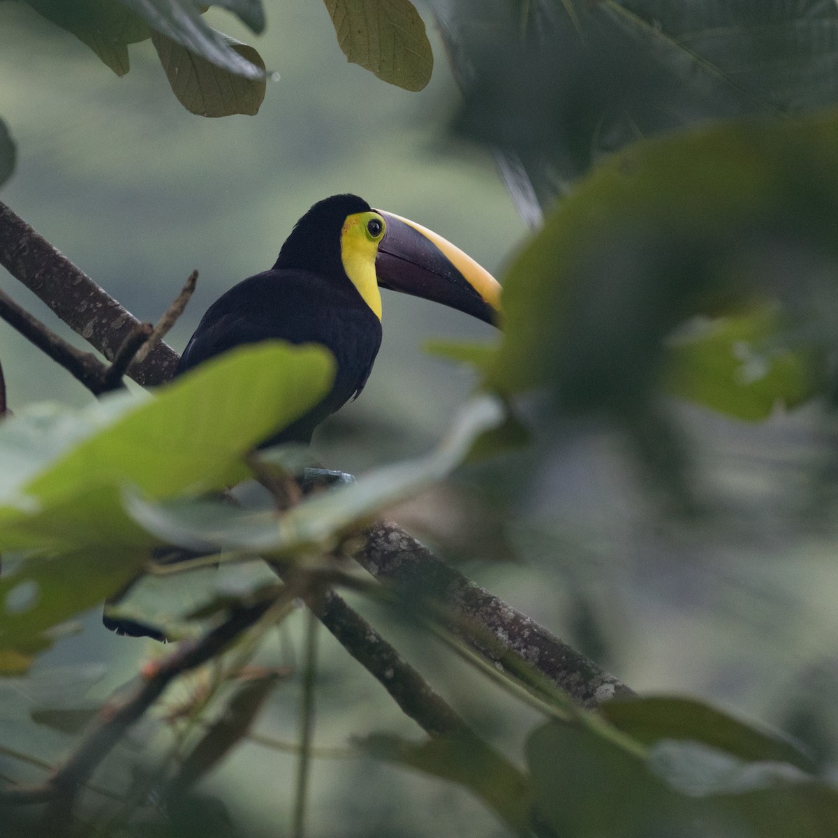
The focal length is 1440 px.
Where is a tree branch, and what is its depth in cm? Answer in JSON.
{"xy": [484, 614], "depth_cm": 152.5}
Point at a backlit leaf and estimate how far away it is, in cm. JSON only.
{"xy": [210, 79], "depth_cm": 151.7}
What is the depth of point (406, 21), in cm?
141.8
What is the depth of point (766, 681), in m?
0.92
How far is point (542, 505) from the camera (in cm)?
89.2
